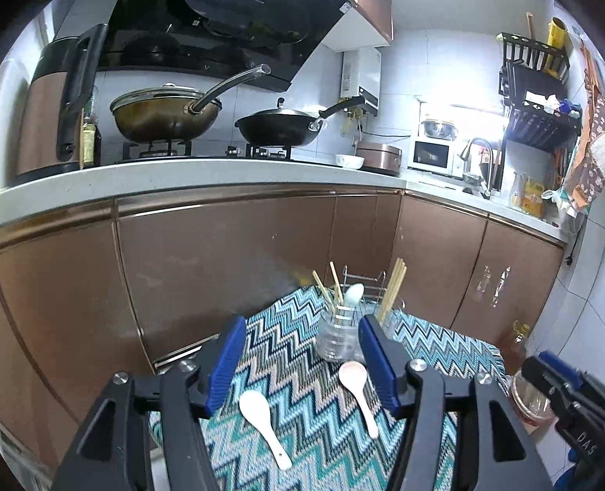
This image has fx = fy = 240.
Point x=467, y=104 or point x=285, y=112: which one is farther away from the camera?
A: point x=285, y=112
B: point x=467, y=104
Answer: B
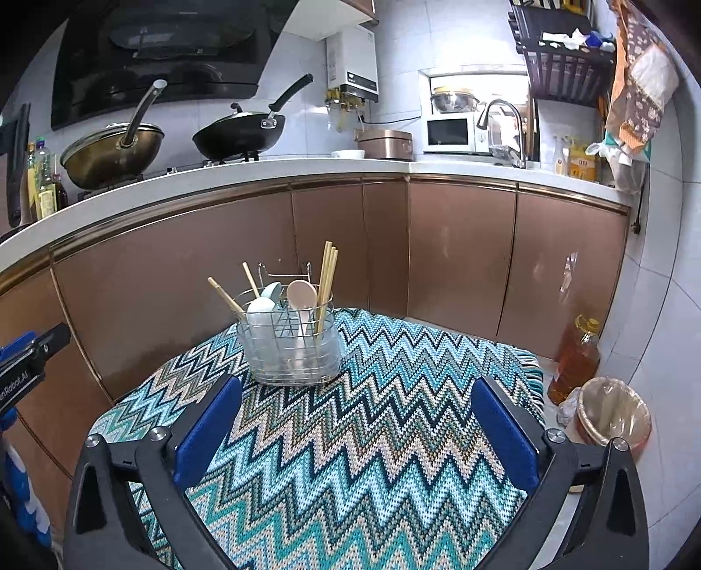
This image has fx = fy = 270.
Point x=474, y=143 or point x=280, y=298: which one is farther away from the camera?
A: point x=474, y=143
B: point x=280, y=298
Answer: A
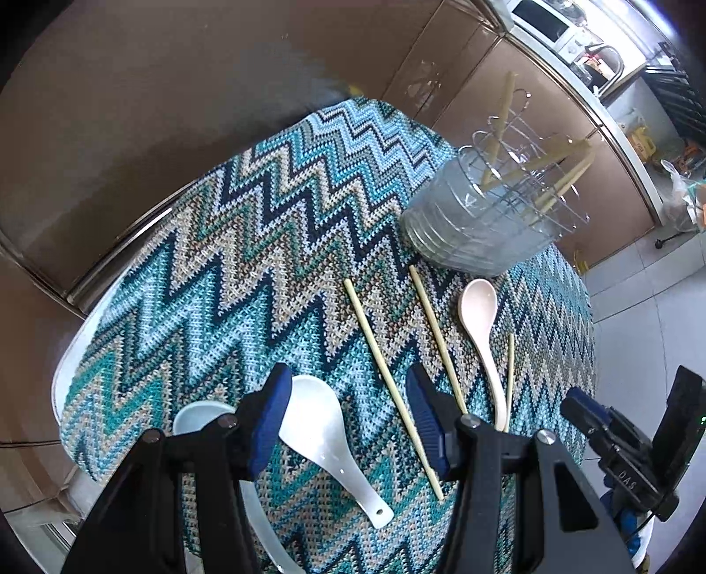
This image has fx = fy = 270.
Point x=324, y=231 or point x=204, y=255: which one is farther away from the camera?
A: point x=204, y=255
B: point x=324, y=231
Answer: B
